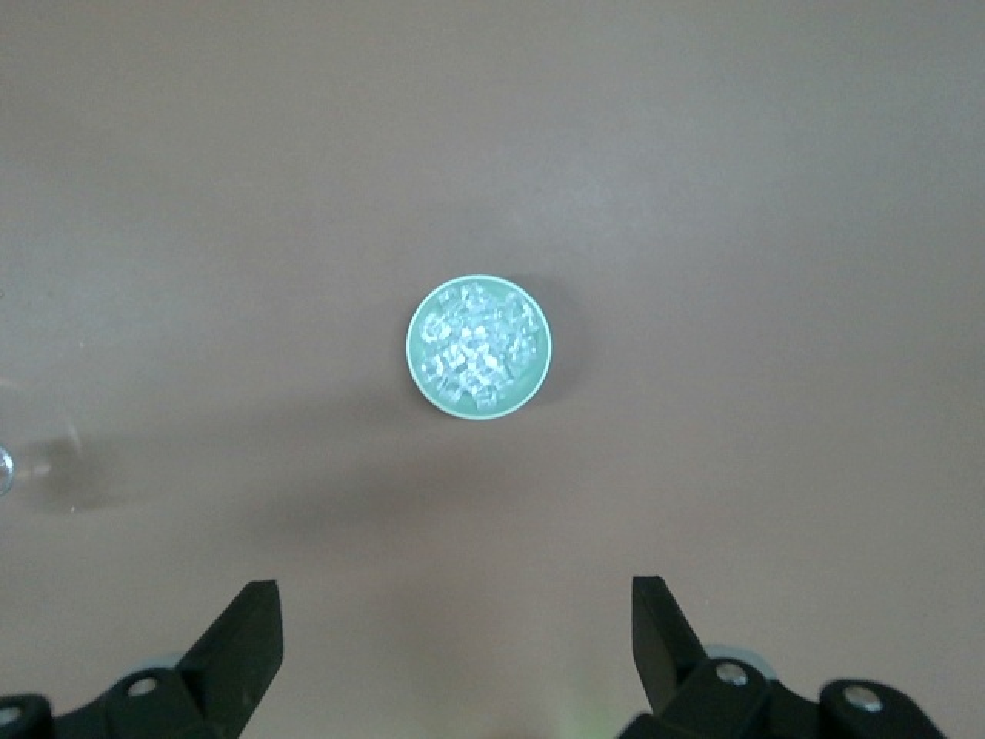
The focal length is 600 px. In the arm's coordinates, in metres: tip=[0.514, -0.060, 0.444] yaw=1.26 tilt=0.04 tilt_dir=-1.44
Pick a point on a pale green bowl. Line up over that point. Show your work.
Pale green bowl: pixel (525, 385)
Going straight down, the gripper lands at: (495, 378)
Offset right in the picture ≈ 0.028 m
Offset up in the picture ≈ -0.006 m
Picture right, in the arm's axes = (cos(yaw), sin(yaw)) = (cos(1.26), sin(1.26)) = (0.306, 0.952)
Picture up, in the arm's axes = (-sin(yaw), cos(yaw)) = (-0.952, 0.306)
Move = offset right × picture right + offset up × picture up = 0.028 × (0.306, 0.952) + (-0.006) × (-0.952, 0.306) = (0.014, 0.025) m
New position = tip + move = (0.514, -0.060) + (0.014, 0.025) = (0.528, -0.035) m
Length of the move = √(0.014² + 0.025²) = 0.029 m
Lined up before the move (within 0.02 m)? 0.029 ≥ 0.02, so no
